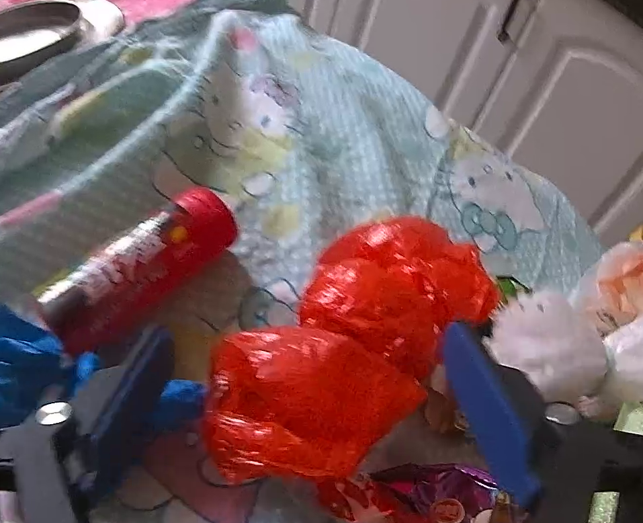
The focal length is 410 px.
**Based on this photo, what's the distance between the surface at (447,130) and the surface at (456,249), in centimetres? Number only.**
16.5

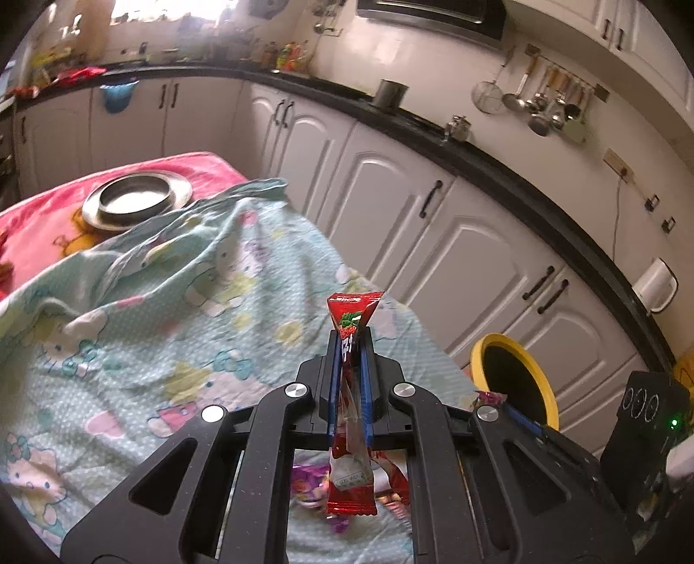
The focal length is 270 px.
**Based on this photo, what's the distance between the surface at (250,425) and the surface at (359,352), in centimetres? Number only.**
5.1

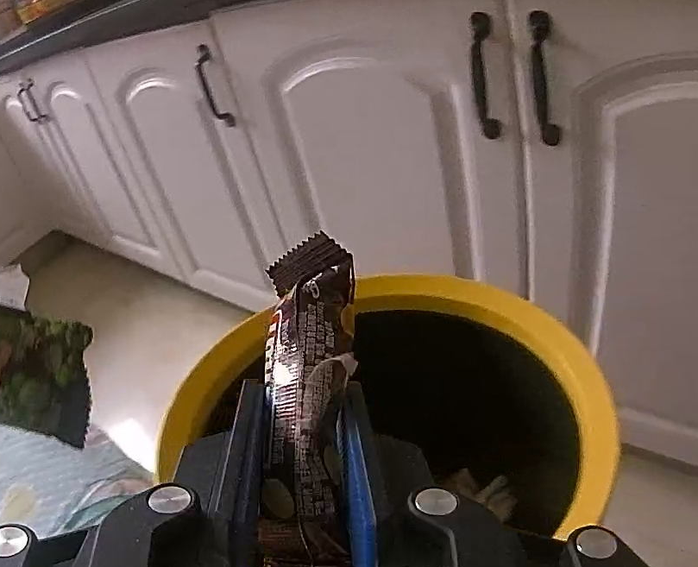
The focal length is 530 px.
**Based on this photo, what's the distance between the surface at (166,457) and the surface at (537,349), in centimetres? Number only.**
24.6

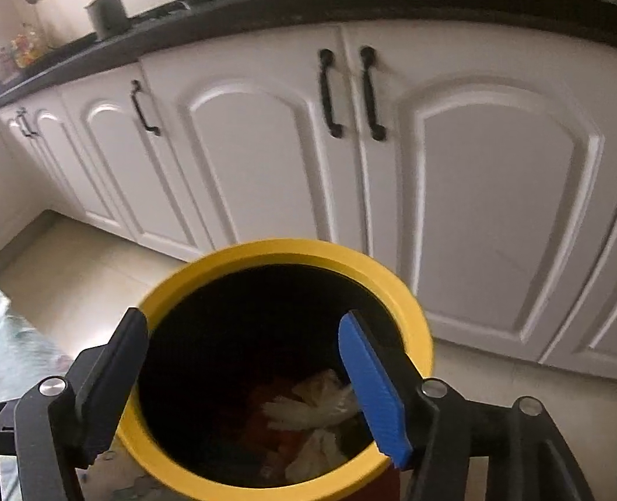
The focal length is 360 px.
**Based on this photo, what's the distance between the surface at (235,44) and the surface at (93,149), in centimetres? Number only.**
62.4

